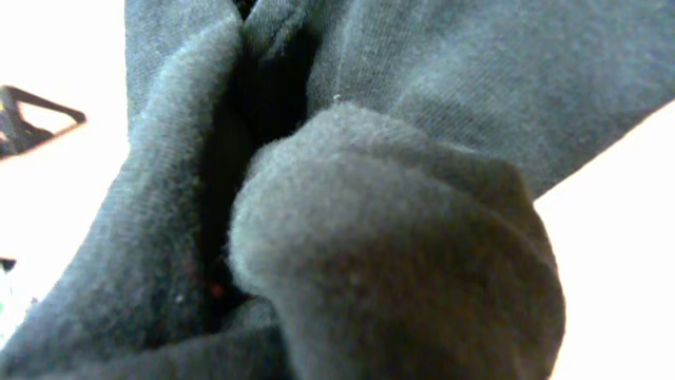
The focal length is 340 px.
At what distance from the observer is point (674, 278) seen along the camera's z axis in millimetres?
275

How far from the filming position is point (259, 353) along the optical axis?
5.0 cm

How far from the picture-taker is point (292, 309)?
5.2cm
